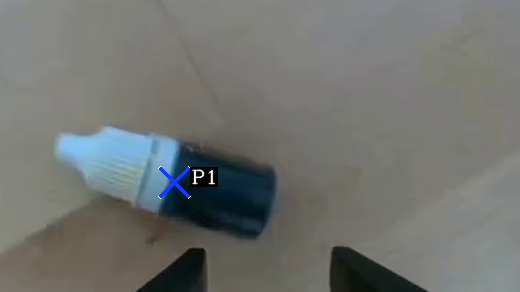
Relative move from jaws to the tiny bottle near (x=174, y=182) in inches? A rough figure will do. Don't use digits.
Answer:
One inch left / one inch up / zero inches back
